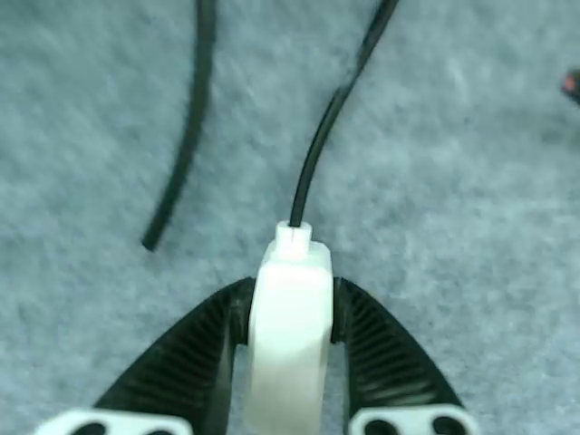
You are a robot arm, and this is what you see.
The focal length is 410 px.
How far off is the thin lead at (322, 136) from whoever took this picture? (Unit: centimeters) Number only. 10.7
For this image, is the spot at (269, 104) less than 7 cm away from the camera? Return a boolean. False
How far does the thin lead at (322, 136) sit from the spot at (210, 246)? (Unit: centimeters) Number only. 4.8
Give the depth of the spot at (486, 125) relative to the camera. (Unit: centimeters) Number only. 10.8
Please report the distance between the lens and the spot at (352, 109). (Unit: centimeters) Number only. 10.7
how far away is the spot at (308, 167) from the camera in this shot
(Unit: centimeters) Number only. 10.8
